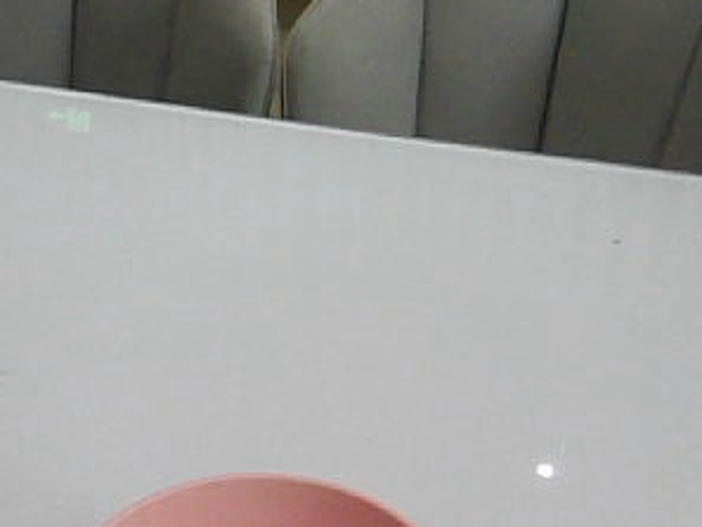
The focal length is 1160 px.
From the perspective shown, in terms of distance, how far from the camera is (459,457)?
554mm

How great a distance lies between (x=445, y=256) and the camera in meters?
0.739

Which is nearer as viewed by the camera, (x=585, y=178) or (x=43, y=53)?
(x=585, y=178)

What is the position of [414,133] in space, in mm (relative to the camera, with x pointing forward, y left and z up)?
(1169, -63, 128)

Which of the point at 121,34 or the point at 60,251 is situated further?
the point at 121,34

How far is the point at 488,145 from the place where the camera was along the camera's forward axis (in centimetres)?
117.6

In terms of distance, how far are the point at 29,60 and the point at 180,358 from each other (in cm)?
72.5

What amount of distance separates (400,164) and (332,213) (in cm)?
10.4

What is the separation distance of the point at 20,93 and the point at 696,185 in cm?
52.9

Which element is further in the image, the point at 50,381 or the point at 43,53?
the point at 43,53

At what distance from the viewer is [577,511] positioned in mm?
525

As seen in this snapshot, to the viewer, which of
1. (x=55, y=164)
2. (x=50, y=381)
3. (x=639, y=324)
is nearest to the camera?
(x=50, y=381)

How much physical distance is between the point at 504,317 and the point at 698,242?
0.176 meters

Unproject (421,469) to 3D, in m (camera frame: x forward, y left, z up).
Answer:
(0.544, -0.033, -0.096)

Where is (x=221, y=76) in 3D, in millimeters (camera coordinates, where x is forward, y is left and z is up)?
(1124, 125, 179)

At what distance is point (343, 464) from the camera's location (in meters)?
0.541

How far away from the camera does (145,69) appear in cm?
120.5

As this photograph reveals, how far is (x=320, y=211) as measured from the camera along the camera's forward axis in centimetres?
78.4

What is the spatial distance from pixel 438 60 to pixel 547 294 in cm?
49.9

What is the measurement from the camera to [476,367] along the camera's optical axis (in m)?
0.625

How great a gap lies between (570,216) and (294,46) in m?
0.395

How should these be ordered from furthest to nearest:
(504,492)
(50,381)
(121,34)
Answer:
(121,34), (50,381), (504,492)

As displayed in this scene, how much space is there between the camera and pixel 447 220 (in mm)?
785
